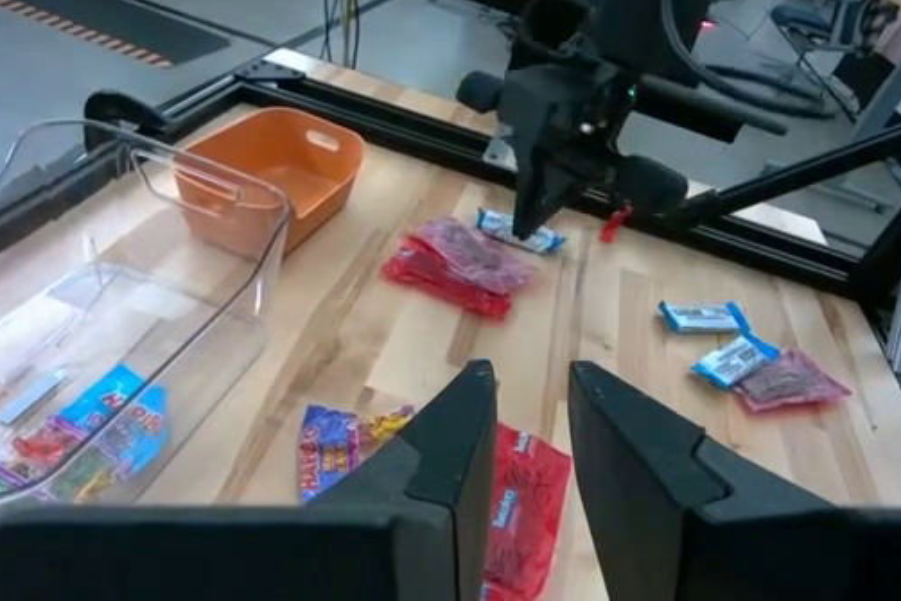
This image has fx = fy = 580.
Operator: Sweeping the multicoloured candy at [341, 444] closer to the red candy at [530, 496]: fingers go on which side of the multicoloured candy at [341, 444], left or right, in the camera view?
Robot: left
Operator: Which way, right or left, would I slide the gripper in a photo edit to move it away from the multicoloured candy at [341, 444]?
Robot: right
